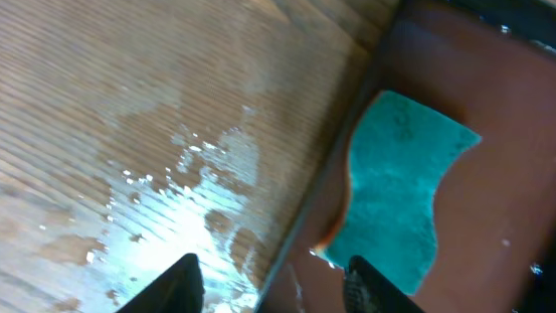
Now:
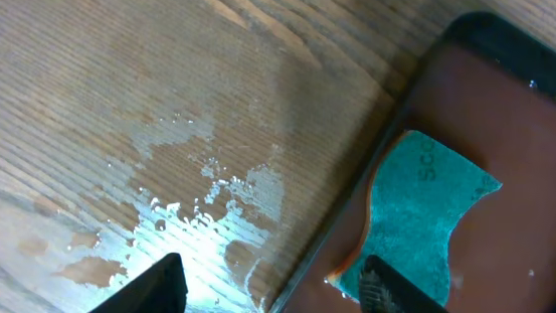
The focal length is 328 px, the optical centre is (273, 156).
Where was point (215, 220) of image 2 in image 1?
[190, 189]
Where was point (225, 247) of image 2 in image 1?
[203, 215]
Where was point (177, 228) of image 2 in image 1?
[152, 200]
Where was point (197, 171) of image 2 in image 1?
[167, 139]
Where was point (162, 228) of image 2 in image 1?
[136, 201]
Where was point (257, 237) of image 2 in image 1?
[235, 203]
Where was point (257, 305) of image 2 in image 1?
[240, 271]
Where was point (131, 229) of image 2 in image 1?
[104, 204]
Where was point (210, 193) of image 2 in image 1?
[183, 162]
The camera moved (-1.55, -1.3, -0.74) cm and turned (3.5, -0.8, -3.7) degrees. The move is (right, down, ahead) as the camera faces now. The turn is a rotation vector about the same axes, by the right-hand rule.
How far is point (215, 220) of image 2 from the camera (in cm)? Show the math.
In image 1: (190, 189)
Lens distortion: small
Corrected for the turn = (190, 189) rotated by (-3.5, 0.8, 3.7) degrees = (192, 204)
Disparity in x = 192 - 215 = -23 px
Pixels from centre = 192 - 273 = -81 px
Depth = (focal length * move right - pixels from centre * move ahead) / disparity = (328 * (-1.55) - (-81) * (-0.74)) / (-23) = (-508.4 - 59.94) / (-23) = -568.34 / (-23) = 24.7 cm
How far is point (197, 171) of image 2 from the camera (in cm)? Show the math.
In image 1: (167, 139)
Lens distortion: small
Corrected for the turn = (167, 139) rotated by (-3.5, 0.8, 3.7) degrees = (173, 152)
Disparity in x = 173 - 197 = -24 px
Pixels from centre = 173 - 273 = -100 px
Depth = (focal length * move right - pixels from centre * move ahead) / disparity = (328 * (-1.55) - (-100) * (-0.74)) / (-24) = (-508.4 - 74) / (-24) = -582.4 / (-24) = 24.3 cm
